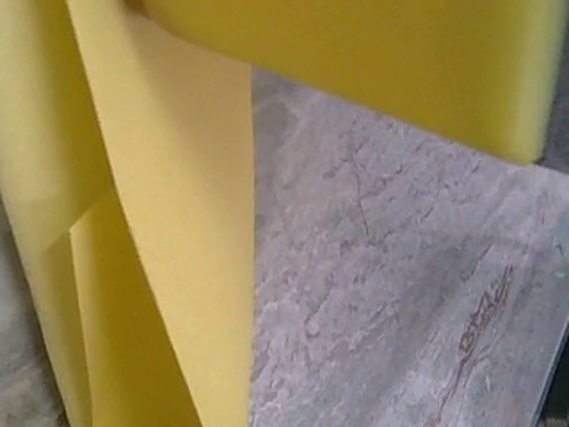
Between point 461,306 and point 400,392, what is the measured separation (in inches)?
1.66

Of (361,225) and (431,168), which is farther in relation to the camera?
(431,168)

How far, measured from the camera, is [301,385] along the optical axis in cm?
12.0

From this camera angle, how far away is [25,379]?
69 mm

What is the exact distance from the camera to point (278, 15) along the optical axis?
0.204 ft

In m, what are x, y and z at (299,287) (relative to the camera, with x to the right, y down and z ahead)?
(0.002, 0.012, 0.117)

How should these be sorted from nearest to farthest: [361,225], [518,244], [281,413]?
[281,413]
[361,225]
[518,244]

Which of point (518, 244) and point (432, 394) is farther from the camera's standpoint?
point (518, 244)

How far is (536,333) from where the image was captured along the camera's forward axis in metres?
0.28

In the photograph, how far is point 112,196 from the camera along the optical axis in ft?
0.24

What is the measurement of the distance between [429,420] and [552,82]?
0.14 m

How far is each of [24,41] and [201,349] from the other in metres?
0.04

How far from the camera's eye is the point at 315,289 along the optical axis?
0.12 m

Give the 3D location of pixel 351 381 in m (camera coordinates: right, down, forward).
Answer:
(0.013, 0.033, 0.137)

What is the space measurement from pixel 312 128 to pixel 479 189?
0.10m

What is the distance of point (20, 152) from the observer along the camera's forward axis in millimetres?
64

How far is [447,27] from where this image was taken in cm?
5.7

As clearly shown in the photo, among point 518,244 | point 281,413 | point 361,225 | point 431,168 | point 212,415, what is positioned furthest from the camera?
point 518,244

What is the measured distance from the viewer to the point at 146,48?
7.2cm

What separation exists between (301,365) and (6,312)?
0.205ft

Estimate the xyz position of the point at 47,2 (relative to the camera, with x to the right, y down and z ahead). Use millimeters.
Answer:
(-22, -19, 64)

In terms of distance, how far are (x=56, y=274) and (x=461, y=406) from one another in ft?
0.53

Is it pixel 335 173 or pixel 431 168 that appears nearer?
pixel 335 173
